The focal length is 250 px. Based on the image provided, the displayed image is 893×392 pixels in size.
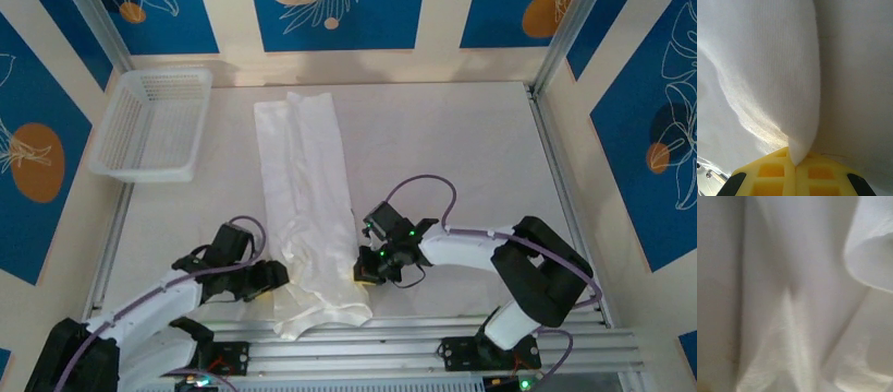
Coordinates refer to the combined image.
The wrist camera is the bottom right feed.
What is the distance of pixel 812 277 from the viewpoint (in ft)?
0.315

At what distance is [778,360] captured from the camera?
0.096 m

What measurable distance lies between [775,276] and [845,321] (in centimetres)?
4.5

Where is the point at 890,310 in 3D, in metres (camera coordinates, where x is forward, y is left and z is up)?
(0.117, -0.044, -0.008)

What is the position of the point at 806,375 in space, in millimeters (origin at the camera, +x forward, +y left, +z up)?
(109, -5, -36)

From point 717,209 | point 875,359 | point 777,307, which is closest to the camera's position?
point 717,209

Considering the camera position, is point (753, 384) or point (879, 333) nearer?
point (753, 384)

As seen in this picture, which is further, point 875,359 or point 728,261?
point 875,359

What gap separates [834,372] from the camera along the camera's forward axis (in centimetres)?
11.7

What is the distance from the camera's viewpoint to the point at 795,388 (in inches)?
4.21

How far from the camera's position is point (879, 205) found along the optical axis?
0.285 feet

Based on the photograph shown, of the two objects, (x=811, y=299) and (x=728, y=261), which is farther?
(x=811, y=299)

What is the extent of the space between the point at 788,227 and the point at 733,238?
2.0cm

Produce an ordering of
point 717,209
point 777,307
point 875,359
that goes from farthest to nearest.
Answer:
point 875,359 > point 777,307 > point 717,209

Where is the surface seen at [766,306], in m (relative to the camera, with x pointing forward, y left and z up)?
(0.087, 0.010, -0.004)

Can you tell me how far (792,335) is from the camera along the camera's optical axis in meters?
0.097

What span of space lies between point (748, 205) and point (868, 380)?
9.2cm

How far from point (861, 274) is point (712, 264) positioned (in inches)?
2.30

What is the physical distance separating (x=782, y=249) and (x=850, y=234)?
2.5 cm

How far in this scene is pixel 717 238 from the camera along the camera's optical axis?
7.1 centimetres

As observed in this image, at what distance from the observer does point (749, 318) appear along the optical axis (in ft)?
0.275

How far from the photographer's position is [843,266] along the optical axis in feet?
0.341
